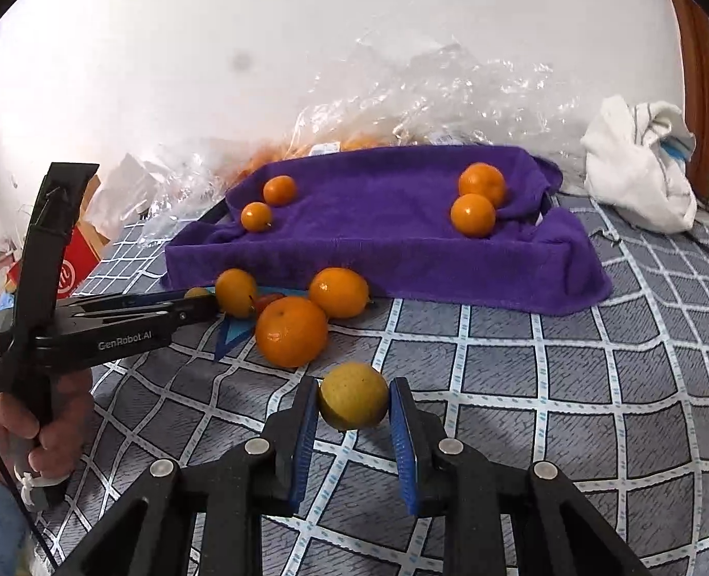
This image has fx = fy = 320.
Of the two, the small round yellow-green fruit at 354,396 and the point at 118,155, which is closest to the camera?
A. the point at 118,155
B. the small round yellow-green fruit at 354,396
B
Which is further into the scene, the grey checked bedspread at 553,393 or the point at 201,402?
A. the point at 201,402
B. the grey checked bedspread at 553,393
A
Need depth of the point at 249,87 from the camera.
A. 2.4 inches
B. 4.8 inches
C. 9.6 inches
D. 19.0 inches
D
